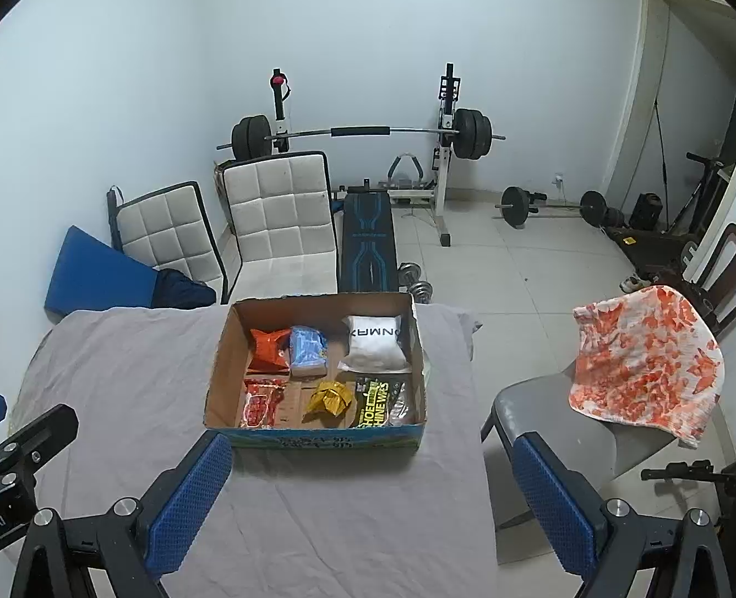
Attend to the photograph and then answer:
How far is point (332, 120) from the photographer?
199.5 cm

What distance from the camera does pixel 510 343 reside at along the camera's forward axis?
5.061ft

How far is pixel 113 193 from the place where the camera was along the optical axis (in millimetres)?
1003

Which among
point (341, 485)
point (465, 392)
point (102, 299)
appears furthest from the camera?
point (102, 299)

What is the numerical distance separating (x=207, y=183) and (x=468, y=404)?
2.014 metres

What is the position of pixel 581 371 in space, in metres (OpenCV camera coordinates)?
(0.659, 0.207, 0.877)

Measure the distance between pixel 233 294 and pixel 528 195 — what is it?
2214 millimetres

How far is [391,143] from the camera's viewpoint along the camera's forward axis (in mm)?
2116

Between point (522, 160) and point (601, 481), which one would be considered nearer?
point (601, 481)

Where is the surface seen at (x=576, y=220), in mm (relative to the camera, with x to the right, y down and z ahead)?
(1727, -704, 2409)

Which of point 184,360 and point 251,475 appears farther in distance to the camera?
point 184,360

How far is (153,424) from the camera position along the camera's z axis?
54.1cm

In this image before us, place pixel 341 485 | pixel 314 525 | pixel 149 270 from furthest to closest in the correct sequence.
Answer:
1. pixel 149 270
2. pixel 341 485
3. pixel 314 525

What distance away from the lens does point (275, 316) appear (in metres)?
0.637

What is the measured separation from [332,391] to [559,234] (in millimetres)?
2361

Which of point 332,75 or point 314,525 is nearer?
point 314,525

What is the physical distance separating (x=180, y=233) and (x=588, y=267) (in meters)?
2.371

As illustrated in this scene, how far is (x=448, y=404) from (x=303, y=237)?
950 millimetres

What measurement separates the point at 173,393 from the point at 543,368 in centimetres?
149.9

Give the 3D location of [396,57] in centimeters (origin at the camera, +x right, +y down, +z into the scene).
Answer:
(16.7, -151.0, 171.1)

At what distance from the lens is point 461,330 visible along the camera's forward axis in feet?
2.262

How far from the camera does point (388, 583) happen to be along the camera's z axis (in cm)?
36.0

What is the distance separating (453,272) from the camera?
1911 millimetres
